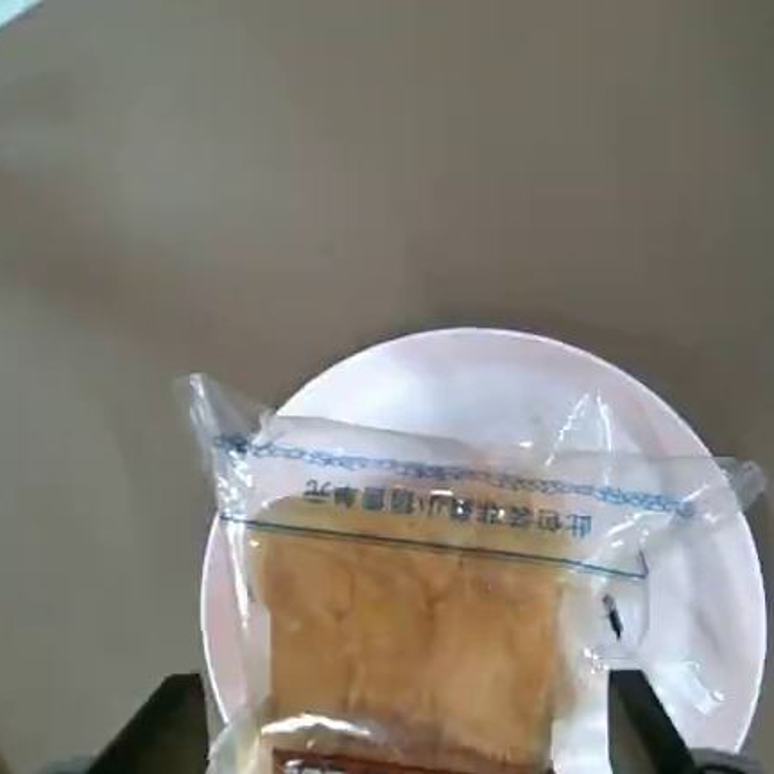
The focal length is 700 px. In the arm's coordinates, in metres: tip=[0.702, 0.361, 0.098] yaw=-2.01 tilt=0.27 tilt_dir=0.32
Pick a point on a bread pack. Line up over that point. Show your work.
Bread pack: at (412, 644)
Where the gripper would land: (433, 653)
Gap right in the image ≈ -0.005 m
Gap up in the image ≈ 0.002 m
Image right, in the arm's axes = (cos(yaw), sin(yaw)) = (cos(-2.01), sin(-2.01)) = (-0.425, -0.905)
Image up, in the arm's axes = (-sin(yaw), cos(yaw)) = (0.905, -0.425)
Move = gap right × image right + gap up × image up = -0.005 × (-0.425, -0.905) + 0.002 × (0.905, -0.425) = (0.004, 0.004) m
Target = tip + move = (0.702, 0.361) + (0.004, 0.004) = (0.706, 0.365) m
Length of the move = √(0.004² + 0.004²) = 0.006 m
Lined up before the move (within 0.02 m)? 0.006 < 0.02, so yes
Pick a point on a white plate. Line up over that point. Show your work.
White plate: at (724, 619)
Where the gripper would land: (433, 653)
Gap right in the image ≈ 0.079 m
Gap up in the image ≈ 0.001 m
Image right, in the arm's axes = (cos(yaw), sin(yaw)) = (cos(-2.01), sin(-2.01)) = (-0.425, -0.905)
Image up, in the arm's axes = (-sin(yaw), cos(yaw)) = (0.905, -0.425)
Move = gap right × image right + gap up × image up = 0.079 × (-0.425, -0.905) + 0.001 × (0.905, -0.425) = (-0.033, -0.072) m
Target = tip + move = (0.702, 0.361) + (-0.033, -0.072) = (0.669, 0.289) m
Length of the move = √((-0.033)² + (-0.072)²) = 0.079 m
Lined up before the move (within 0.02 m)? 0.079 ≥ 0.02, so no
